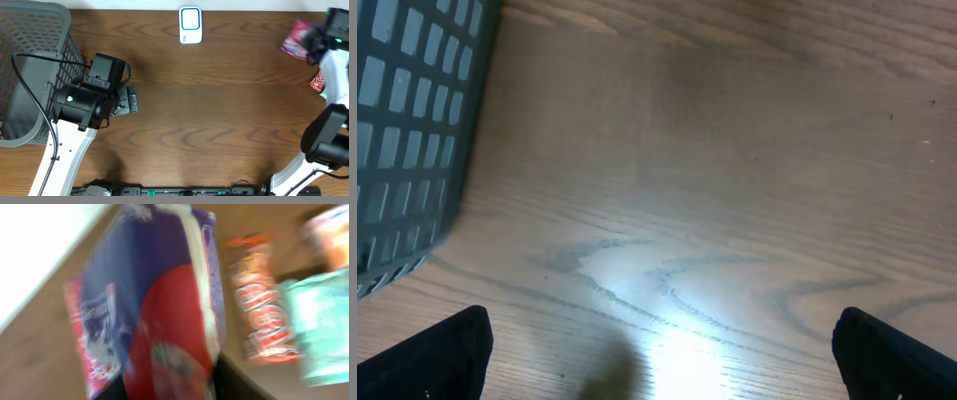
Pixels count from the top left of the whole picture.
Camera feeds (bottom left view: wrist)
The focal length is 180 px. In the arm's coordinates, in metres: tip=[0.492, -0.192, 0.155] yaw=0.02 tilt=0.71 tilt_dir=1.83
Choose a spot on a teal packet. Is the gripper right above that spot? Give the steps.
Teal packet: at (327, 329)
Where the gripper would land: (196, 354)
Offset right in the picture ≈ 0.159 m
Offset up in the picture ≈ 0.031 m
Picture right, in the arm's axes = (cos(yaw), sin(yaw)) = (cos(0.02), sin(0.02)) = (1.000, 0.020)
Picture up, in the arm's axes = (-sin(yaw), cos(yaw)) = (-0.020, 1.000)
Move = offset right × picture right + offset up × picture up = 0.159 × (1.000, 0.020) + 0.031 × (-0.020, 1.000) = (0.158, 0.034) m
New position = tip + move = (0.492, -0.192) + (0.158, 0.034) = (0.650, -0.158) m
Length of the move = √(0.158² + 0.034²) = 0.162 m
Lined up (within 0.02 m)? 0.162 ≥ 0.02, so no
